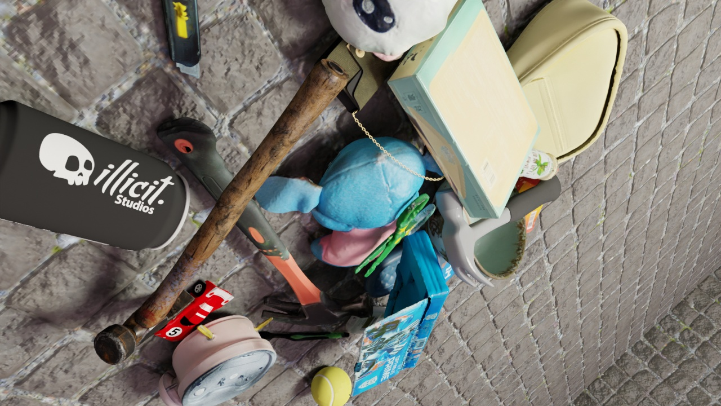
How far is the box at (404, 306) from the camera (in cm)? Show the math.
Opposite edges: (423, 230), (352, 396)
Physical span across the line of sight ≈ 23.7 cm
Span in pixels = √((423 − 352)² + (396 − 230)²) = 181 px
Focal length ≈ 520 px
Depth = focal length × physical span / span in pixels = 520 × 23.7 / 181 = 68.1 cm
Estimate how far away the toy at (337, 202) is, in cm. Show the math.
Opposite edges: (411, 143), (313, 253)
Physical span across the line of sight ≈ 17.0 cm
Span in pixels = √((411 − 313)² + (253 − 143)²) = 147 px
Depth = focal length × physical span / span in pixels = 520 × 17.0 / 147 = 60.1 cm
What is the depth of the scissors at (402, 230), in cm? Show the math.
Opposite edges: (355, 273), (429, 198)
Physical span across the line of sight ≈ 11.9 cm
Span in pixels = √((429 − 355)² + (273 − 198)²) = 105 px
Depth = focal length × physical span / span in pixels = 520 × 11.9 / 105 = 58.9 cm
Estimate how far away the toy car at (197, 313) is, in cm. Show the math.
Opposite edges: (157, 336), (219, 287)
Physical span across the line of sight ≈ 8.9 cm
Span in pixels = √((219 − 157)² + (336 − 287)²) = 79 px
Depth = focal length × physical span / span in pixels = 520 × 8.9 / 79 = 58.6 cm
